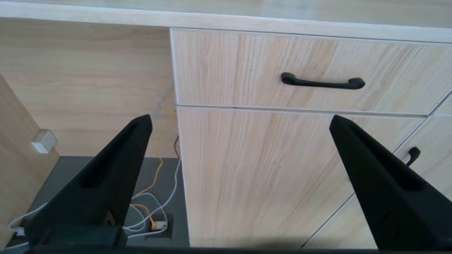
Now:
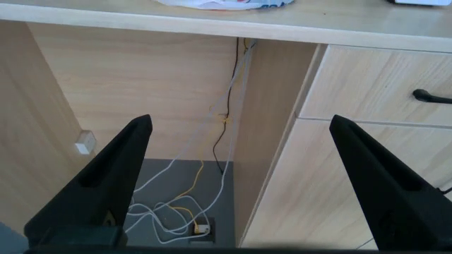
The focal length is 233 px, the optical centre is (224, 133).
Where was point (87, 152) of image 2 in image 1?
[46, 151]
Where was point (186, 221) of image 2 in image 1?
[143, 218]
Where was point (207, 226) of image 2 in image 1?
[165, 222]
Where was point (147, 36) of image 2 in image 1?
[87, 33]
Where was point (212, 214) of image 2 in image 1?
[170, 211]
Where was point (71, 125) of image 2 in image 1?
[27, 123]
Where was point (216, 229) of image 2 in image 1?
[173, 226]
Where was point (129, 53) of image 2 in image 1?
[72, 50]
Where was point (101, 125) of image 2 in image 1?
[60, 123]
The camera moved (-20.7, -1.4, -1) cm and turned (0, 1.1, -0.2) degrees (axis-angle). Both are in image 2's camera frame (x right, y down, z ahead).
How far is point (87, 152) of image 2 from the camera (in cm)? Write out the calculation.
In image 1: (46, 151)
Lens distortion: small
Corrected for the turn = (46, 151) rotated by (0, -1.1, 0.2) degrees = (39, 151)
Disparity in x = 39 - 87 = -48 px
Pixels from centre = 39 - 224 = -185 px
Depth = (focal length · move right - pixels from centre · move ahead) / disparity = (233 · (-20.7) - (-185) · (-1)) / (-48) = (-4823.1 - 185) / (-48) = -5008.1 / (-48) = 104.3 cm
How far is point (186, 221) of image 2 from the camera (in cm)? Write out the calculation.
In image 1: (143, 218)
Lens distortion: small
Corrected for the turn = (143, 218) rotated by (0, -1.1, 0.2) degrees = (138, 218)
Disparity in x = 138 - 186 = -48 px
Pixels from centre = 138 - 224 = -86 px
Depth = (focal length · move right - pixels from centre · move ahead) / disparity = (233 · (-20.7) - (-86) · (-1)) / (-48) = (-4823.1 - 86) / (-48) = -4909.1 / (-48) = 102.3 cm
